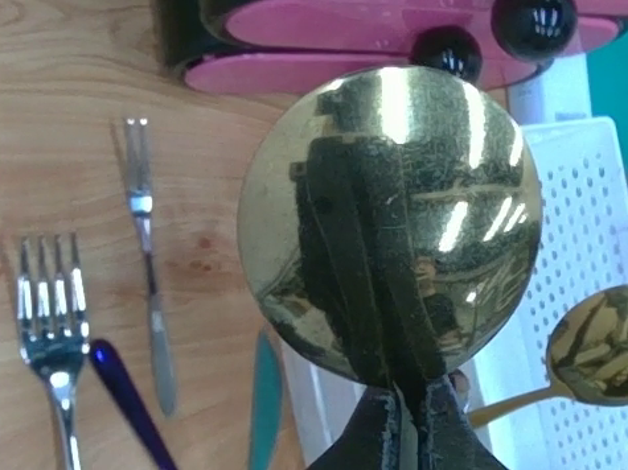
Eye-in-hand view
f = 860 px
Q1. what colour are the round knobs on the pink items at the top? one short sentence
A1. The round knobs are black.

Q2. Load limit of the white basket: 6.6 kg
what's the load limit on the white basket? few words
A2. 6.6 kg

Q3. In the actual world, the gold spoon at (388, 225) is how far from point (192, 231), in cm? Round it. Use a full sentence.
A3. The vector from the gold spoon at (388, 225) to point (192, 231) has a length of 28 cm.

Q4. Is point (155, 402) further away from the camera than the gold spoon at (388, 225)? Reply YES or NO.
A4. YES

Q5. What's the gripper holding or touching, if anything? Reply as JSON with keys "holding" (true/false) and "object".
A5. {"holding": true, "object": "shiny gold utensil with a large round head"}

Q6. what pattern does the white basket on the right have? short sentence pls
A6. It has rows of small holes.

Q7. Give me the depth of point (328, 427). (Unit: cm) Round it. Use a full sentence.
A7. Measured from the camera, point (328, 427) is 32 cm away.

